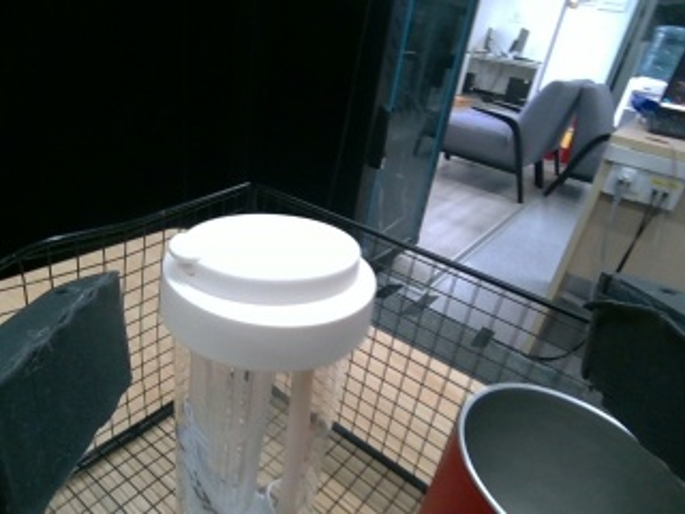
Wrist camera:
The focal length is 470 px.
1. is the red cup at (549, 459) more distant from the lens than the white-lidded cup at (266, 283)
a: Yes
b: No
a
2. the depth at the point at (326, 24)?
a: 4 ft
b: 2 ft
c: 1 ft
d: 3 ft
a
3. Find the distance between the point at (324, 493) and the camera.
1 ft
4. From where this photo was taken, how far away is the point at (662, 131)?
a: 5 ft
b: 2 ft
a
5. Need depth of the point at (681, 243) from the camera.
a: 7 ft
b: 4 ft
b
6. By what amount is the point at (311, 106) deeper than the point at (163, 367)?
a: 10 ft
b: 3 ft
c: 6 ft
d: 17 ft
b
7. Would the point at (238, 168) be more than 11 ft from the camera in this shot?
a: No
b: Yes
a
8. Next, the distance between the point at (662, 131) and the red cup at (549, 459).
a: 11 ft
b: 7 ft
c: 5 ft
c
